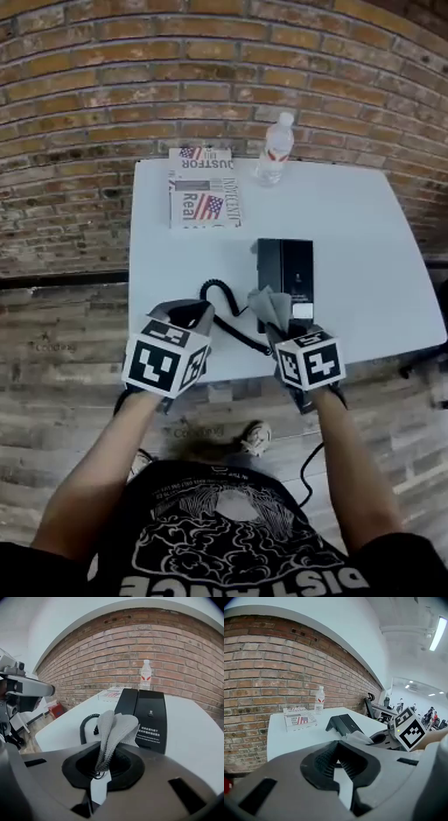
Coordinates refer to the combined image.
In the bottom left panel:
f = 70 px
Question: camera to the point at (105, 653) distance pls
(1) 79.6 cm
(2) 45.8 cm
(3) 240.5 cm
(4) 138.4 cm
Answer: 2

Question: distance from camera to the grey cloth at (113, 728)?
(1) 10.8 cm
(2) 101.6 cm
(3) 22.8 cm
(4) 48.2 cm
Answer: 1

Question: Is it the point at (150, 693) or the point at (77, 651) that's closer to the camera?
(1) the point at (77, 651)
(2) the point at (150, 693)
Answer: 2

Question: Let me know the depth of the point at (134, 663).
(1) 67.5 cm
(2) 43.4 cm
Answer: 2

